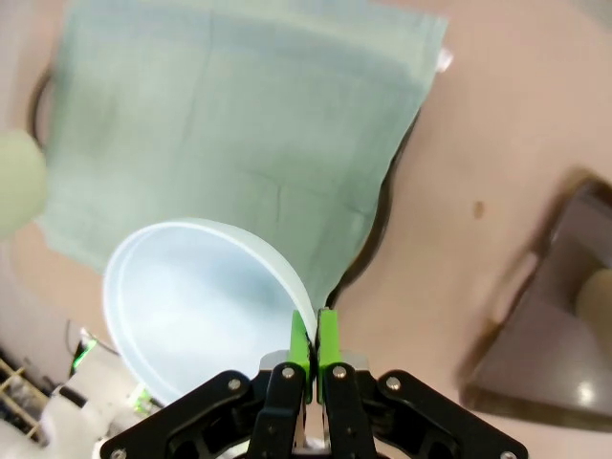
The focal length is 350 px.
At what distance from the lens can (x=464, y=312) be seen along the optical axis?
329mm

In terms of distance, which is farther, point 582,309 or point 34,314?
point 34,314

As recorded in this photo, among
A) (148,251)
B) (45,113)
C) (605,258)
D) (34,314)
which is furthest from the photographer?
(34,314)

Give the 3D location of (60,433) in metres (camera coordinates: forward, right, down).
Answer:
(0.393, -0.398, 0.319)

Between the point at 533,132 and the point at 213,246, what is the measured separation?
0.290 m

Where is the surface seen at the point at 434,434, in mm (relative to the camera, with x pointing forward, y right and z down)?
(80, 35, 54)

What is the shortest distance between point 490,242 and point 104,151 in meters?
0.410

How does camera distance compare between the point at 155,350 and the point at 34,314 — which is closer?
the point at 155,350

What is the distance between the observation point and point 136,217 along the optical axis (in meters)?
0.347

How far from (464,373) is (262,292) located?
307 millimetres

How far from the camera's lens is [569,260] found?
28.7 centimetres

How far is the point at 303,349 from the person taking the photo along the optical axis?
0.385 ft

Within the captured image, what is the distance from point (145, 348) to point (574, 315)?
414 mm

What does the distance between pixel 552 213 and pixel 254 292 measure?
29.4cm

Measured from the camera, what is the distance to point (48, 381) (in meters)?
2.059

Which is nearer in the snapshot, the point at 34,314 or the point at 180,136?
the point at 180,136

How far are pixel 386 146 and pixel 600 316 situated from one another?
10.47 inches

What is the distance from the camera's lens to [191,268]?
16.4cm

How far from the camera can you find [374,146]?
27.6cm

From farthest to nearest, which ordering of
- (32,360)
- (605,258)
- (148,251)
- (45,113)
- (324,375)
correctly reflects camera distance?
(32,360) > (45,113) > (605,258) > (148,251) > (324,375)

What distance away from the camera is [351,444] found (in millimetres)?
76

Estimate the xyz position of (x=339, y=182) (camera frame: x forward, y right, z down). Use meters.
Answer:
(0.297, 0.028, -0.047)

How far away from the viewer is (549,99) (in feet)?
0.816
